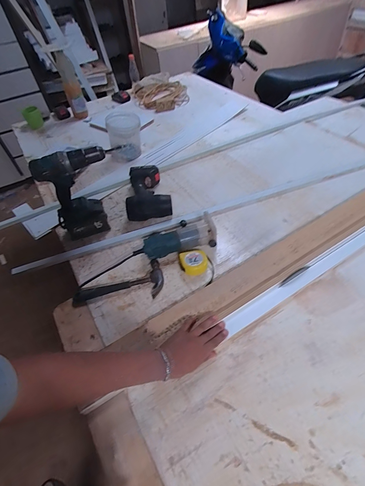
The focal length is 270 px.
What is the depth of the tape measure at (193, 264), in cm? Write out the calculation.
Edge pixels: (179, 262), (208, 262)
Actual span ≈ 8.4 cm
Span in the image = 208 - 179 = 29 px
Distance = focal length * actual span / span in the image = 270 * 8.4 / 29 = 78.2 cm
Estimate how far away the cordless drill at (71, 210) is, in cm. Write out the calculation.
Edge pixels: (124, 145), (72, 239)
Actual span ≈ 33.1 cm
Span in the image = sqrt((124 - 72)^2 + (239 - 145)^2) = 107 px
Distance = focal length * actual span / span in the image = 270 * 33.1 / 107 = 83.5 cm
